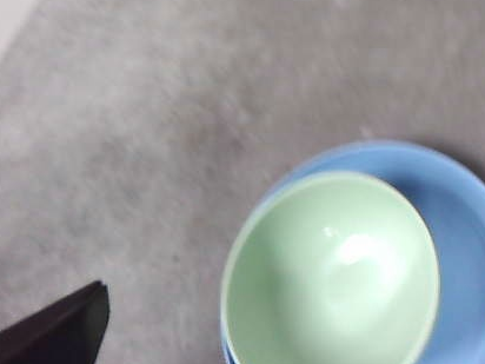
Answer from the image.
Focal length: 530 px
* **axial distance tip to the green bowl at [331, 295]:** 0.20 m
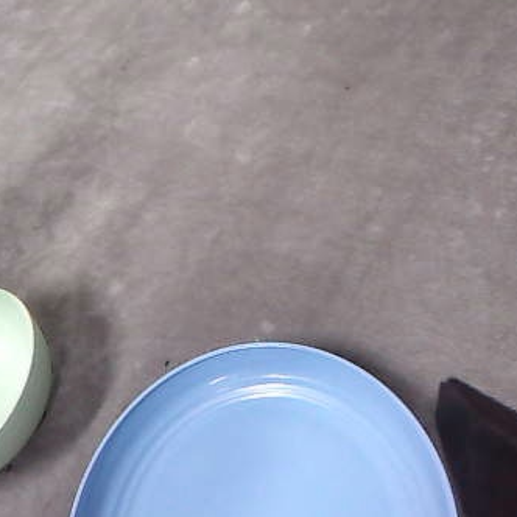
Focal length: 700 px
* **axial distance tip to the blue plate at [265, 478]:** 0.20 m
